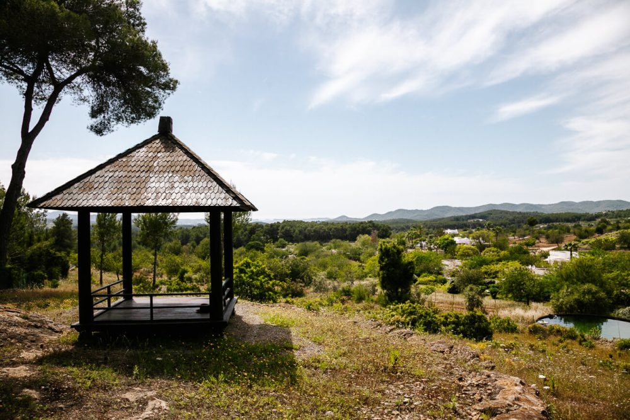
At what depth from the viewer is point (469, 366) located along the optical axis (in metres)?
7.48

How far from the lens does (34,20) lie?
1181cm

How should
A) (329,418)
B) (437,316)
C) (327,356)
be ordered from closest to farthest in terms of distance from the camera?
(329,418) < (327,356) < (437,316)

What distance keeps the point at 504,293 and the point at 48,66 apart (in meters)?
37.6

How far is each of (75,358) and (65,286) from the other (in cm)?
1495

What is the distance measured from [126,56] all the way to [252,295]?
1217cm

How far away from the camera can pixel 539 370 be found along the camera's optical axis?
7730mm

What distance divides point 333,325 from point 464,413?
5.73m

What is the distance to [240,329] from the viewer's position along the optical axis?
9.44m

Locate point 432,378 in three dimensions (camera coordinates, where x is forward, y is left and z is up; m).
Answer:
(6.80, -2.51, -3.59)

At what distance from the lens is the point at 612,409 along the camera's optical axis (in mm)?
5629

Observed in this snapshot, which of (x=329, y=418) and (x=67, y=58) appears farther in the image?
(x=67, y=58)

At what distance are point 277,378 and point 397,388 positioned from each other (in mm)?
2367

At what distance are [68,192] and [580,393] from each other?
39.2 feet

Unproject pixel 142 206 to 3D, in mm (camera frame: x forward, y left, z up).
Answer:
(7387, 3989, 73)

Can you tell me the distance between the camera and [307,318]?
39.0ft

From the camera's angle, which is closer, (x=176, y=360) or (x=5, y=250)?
(x=176, y=360)

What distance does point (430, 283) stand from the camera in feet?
137

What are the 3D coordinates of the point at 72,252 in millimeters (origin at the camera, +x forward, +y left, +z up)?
(34906, 26503, -4618)

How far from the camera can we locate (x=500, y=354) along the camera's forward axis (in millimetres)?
9203

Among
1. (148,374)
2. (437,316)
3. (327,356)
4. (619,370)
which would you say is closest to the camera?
(148,374)

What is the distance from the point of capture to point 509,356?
9125 millimetres

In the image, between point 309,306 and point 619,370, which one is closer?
point 619,370
